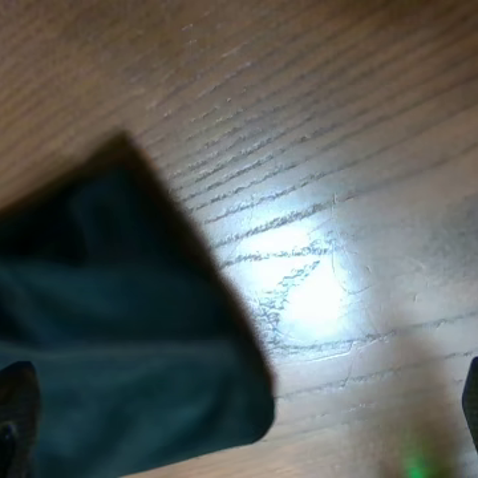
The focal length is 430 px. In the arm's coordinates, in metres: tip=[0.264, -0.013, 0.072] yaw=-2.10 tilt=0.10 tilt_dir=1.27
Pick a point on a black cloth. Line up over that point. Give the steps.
Black cloth: pixel (76, 290)
Going straight down, the gripper lands at: (269, 231)
Offset right in the image ≈ -0.084 m
Offset up in the image ≈ -0.031 m
Image right, in the arm's axes = (cos(yaw), sin(yaw)) = (cos(-2.10), sin(-2.10)) = (-0.505, -0.863)
Image up, in the arm's axes = (-sin(yaw), cos(yaw)) = (0.863, -0.505)
Move = offset right × image right + offset up × image up = -0.084 × (-0.505, -0.863) + (-0.031) × (0.863, -0.505) = (0.016, 0.088) m
New position = tip + move = (0.264, -0.013) + (0.016, 0.088) = (0.280, 0.075) m
Length of the move = √(0.016² + 0.088²) = 0.089 m
Lined up before the move (within 0.02 m)? 0.089 ≥ 0.02, so no
